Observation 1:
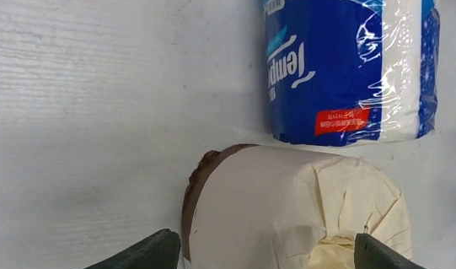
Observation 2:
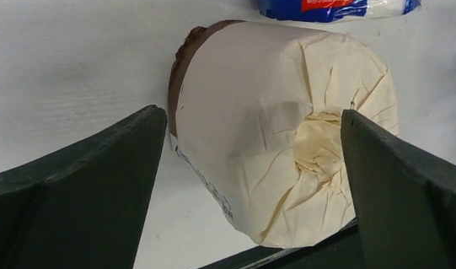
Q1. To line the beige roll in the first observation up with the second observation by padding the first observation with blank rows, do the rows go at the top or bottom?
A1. bottom

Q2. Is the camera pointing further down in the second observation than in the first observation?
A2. yes

